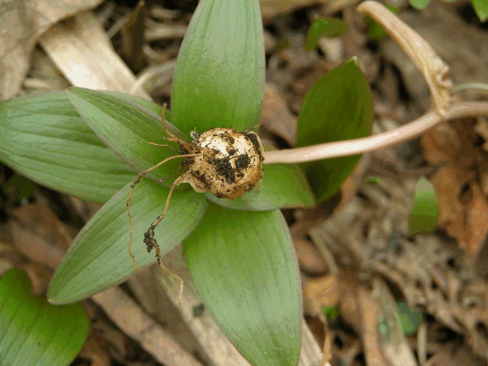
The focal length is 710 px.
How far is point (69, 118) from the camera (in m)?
0.205
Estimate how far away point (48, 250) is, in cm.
24.7
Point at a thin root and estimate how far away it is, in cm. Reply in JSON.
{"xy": [130, 199], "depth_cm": 19.4}
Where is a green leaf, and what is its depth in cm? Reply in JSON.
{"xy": [112, 240], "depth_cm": 19.3}
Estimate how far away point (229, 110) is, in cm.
20.3
